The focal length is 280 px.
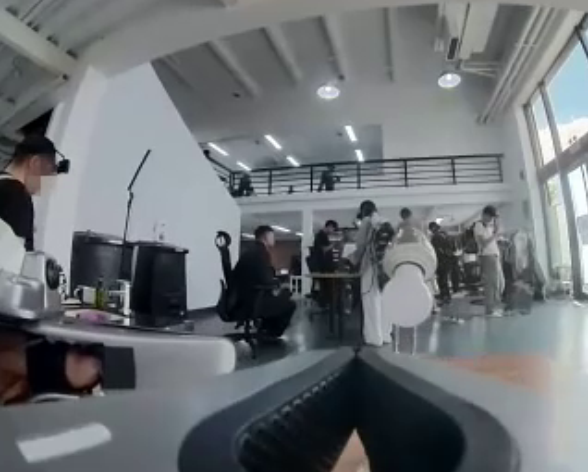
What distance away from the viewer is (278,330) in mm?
2941

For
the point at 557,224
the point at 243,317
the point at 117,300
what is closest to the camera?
the point at 117,300

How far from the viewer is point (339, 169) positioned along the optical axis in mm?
6814

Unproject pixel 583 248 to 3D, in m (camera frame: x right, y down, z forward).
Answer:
(4.757, 0.344, 3.113)

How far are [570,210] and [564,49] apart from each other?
294.1 cm

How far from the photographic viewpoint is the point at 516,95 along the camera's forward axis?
422.6 cm

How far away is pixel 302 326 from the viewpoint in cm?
371.1

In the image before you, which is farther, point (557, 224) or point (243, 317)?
point (557, 224)

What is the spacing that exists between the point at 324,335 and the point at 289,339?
16.65 inches

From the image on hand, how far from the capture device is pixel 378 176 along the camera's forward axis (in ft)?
21.175

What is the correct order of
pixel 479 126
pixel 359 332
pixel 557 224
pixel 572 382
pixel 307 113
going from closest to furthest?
pixel 572 382
pixel 359 332
pixel 557 224
pixel 479 126
pixel 307 113

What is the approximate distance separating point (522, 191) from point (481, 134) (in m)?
1.875

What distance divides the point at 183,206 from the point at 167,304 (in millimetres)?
1430

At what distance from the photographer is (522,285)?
10.702ft

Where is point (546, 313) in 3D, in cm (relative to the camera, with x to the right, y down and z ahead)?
(357.0, 125.4, 296.8)

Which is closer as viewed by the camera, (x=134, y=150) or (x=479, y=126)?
(x=134, y=150)

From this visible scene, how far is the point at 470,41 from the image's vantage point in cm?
390.2

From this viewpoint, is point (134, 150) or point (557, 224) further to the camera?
point (557, 224)

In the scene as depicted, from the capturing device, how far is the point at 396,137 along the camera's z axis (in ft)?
20.744

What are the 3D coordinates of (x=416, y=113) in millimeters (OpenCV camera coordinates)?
(3019, -3117, 6172)

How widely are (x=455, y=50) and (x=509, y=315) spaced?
15.619ft

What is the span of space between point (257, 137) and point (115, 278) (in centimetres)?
598.5

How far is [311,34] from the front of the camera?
5.450 m
